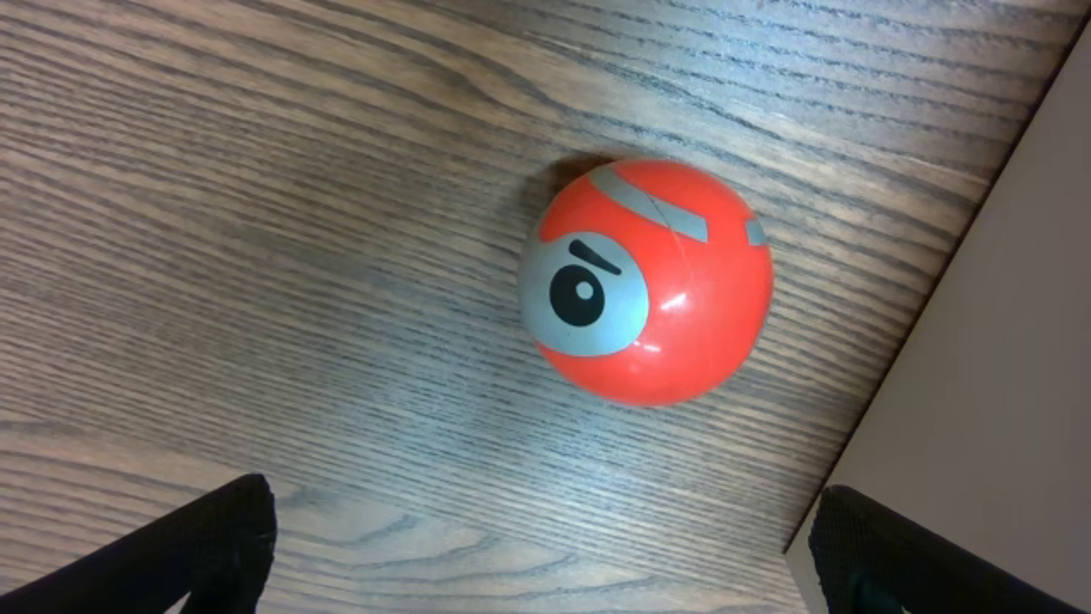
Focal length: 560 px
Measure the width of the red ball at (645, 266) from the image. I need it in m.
0.053 m
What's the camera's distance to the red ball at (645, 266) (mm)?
107 mm
